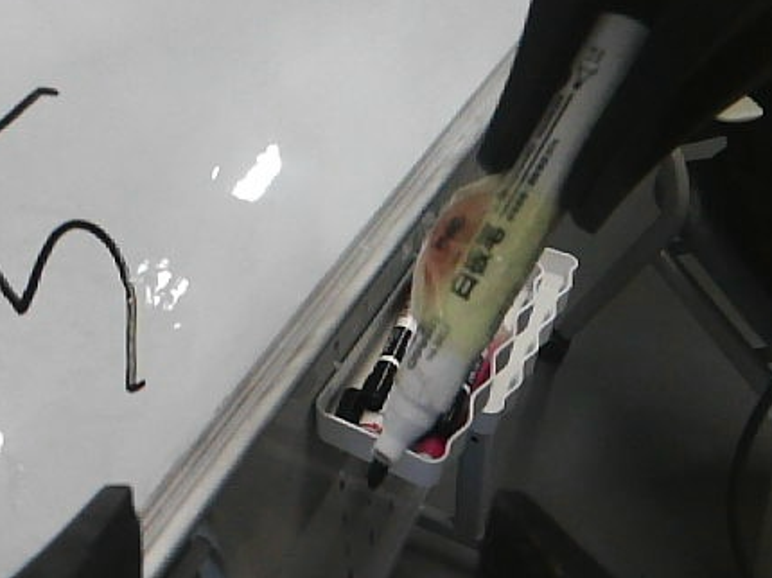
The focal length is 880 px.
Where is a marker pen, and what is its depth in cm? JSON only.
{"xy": [487, 236], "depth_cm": 20.9}
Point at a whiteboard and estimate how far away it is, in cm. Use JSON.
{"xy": [257, 63], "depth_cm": 41.6}
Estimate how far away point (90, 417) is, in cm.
31.5
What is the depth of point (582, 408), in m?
1.429
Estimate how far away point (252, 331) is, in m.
0.369
